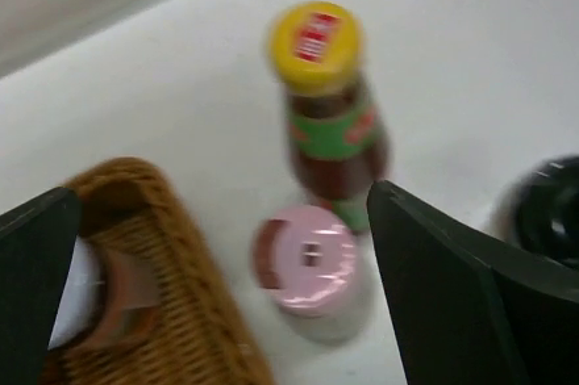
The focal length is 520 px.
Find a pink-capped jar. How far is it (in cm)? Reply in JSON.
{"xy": [305, 255], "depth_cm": 22.8}
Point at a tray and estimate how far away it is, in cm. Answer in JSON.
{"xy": [198, 381], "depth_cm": 31.0}
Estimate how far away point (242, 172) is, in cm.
36.7
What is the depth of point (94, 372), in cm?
32.7
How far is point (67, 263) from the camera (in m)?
0.140
